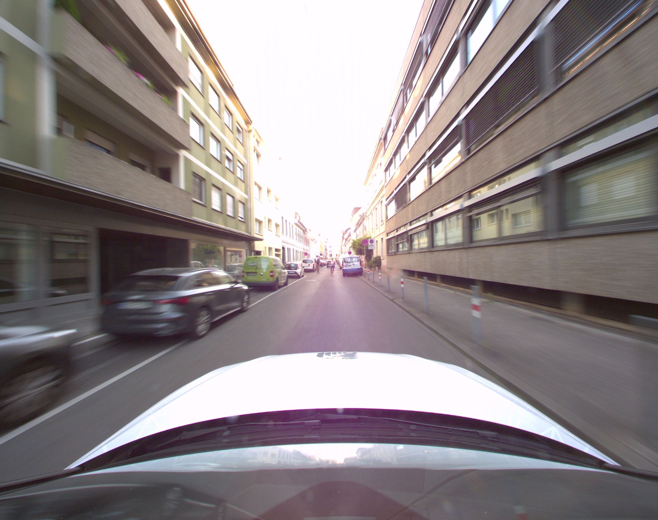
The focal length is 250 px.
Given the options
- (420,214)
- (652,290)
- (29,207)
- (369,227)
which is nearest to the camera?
(652,290)

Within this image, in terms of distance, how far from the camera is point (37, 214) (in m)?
5.59

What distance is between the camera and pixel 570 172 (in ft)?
16.6

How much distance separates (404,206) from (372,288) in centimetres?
675

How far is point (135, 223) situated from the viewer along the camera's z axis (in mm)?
8382

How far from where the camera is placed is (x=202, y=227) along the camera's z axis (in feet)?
37.2

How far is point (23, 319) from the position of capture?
9.01 ft

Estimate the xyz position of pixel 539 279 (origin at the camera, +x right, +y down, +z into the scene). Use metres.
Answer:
(4.77, 0.49, 5.70)

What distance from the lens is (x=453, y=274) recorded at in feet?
32.4

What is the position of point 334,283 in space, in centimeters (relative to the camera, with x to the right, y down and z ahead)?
(7, 156, 1570)

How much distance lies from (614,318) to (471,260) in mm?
4171

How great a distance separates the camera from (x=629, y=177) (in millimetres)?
13645

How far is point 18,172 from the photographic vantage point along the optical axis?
4.43m

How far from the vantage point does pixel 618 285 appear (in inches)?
162

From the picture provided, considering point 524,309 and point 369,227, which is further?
point 369,227

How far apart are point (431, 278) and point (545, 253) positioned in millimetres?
7548

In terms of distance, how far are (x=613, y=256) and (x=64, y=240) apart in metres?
13.0

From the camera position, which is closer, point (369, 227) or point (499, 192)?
point (499, 192)

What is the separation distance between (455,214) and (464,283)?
271 cm

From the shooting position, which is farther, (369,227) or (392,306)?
(369,227)

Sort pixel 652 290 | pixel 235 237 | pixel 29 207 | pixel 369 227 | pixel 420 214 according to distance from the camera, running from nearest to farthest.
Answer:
pixel 652 290, pixel 29 207, pixel 420 214, pixel 235 237, pixel 369 227

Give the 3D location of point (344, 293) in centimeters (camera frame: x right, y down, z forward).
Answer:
(49, 151, 1080)

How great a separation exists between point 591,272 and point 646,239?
3.26 ft
